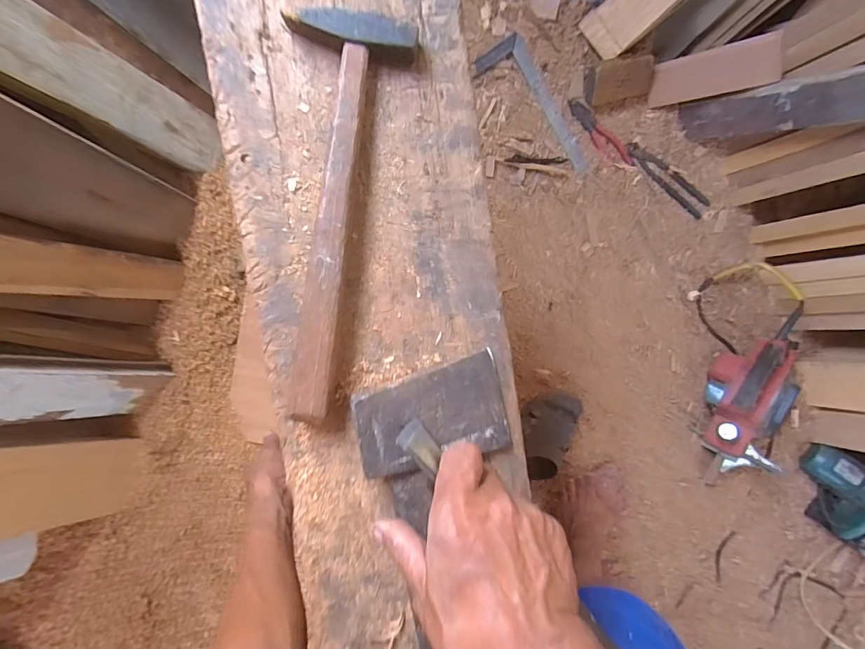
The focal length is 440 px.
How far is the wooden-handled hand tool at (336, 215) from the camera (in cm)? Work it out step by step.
Edges: (318, 7), (323, 420)
Physical size parallel to the image plane ≈ 28.5 cm
Apparent size = √((323 - 318)² + (420 - 7)²) = 413 px
Depth = focal length × physical size / apparent size = 440 × 28.5 / 413 = 30.4 cm
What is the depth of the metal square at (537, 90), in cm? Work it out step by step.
Edges: (474, 61), (587, 166)
Physical size parallel to the image plane ≈ 31.6 cm
Apparent size = √((587 - 474)² + (166 - 61)²) = 154 px
Depth = focal length × physical size / apparent size = 440 × 31.6 / 154 = 90.3 cm
